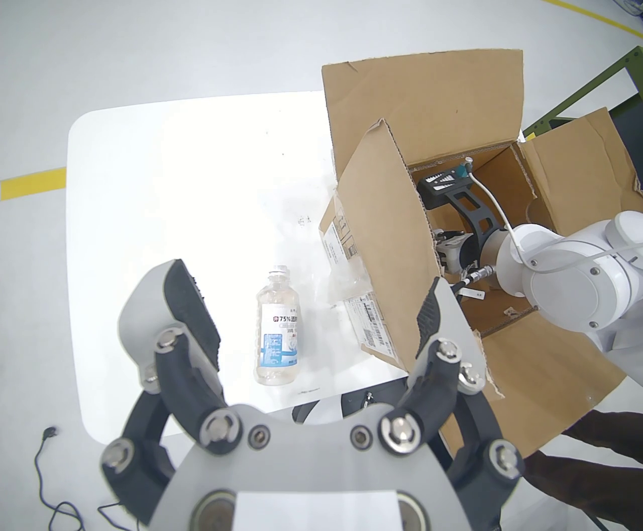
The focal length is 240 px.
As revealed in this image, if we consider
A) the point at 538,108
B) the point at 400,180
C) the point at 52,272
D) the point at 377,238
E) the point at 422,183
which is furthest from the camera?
the point at 538,108

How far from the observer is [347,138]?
0.247 metres

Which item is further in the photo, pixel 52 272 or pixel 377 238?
pixel 52 272

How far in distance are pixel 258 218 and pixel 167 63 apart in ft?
4.351

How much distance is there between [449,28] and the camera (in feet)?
4.890

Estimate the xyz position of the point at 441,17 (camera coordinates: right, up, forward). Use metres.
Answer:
(0.900, 1.744, 1.501)

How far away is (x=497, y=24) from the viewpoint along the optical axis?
1586mm

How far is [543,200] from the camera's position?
0.343 m

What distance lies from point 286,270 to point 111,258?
0.297 meters

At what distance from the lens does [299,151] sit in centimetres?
47.1

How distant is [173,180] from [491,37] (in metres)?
2.425

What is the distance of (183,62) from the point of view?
1.143 metres

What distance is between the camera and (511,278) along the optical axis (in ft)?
0.775

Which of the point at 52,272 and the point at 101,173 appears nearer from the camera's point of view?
the point at 101,173

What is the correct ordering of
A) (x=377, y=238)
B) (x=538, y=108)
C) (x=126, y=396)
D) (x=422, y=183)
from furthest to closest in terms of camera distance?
(x=538, y=108)
(x=126, y=396)
(x=422, y=183)
(x=377, y=238)

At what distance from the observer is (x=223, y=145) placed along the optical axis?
1.477 ft

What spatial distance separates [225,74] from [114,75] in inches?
21.18

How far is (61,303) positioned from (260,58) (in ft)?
4.885

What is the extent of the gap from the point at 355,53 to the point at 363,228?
1627 millimetres

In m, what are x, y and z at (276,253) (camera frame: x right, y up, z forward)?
(-0.064, 0.027, 0.432)

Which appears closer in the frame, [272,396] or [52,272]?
[272,396]

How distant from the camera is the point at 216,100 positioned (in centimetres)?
46.0

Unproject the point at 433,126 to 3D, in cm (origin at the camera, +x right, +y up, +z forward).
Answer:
(14.2, 16.7, 27.3)
